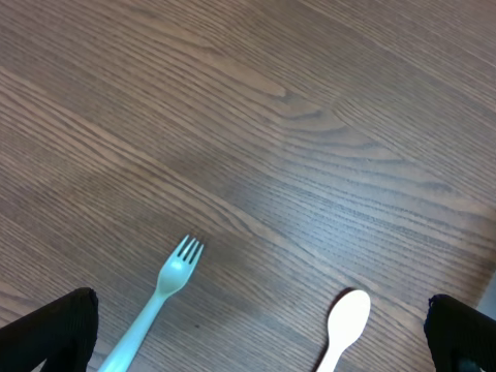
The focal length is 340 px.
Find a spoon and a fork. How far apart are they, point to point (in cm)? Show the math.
Spoon: at (349, 313), depth ≈ 30.5 cm
Fork: at (179, 267), depth ≈ 29.8 cm
Gap across the image ≈ 16.0 cm
Depth gap = 30.5 - 29.8 = 0.7 cm
Distance = sqrt(gap across the image^2 + depth gap^2) = sqrt(16.0^2 + 0.7^2) = 16.0 cm
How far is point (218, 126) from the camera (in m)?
0.319
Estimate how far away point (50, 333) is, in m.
0.075
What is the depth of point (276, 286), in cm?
30.8
